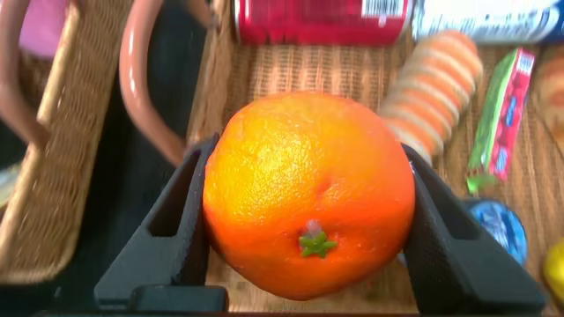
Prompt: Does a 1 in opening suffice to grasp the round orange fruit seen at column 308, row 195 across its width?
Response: nope

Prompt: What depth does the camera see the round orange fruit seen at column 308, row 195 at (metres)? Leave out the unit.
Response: 0.079

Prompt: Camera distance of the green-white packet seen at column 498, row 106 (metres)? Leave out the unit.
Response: 0.245

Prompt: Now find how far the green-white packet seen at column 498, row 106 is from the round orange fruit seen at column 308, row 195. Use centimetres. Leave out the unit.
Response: 25.2

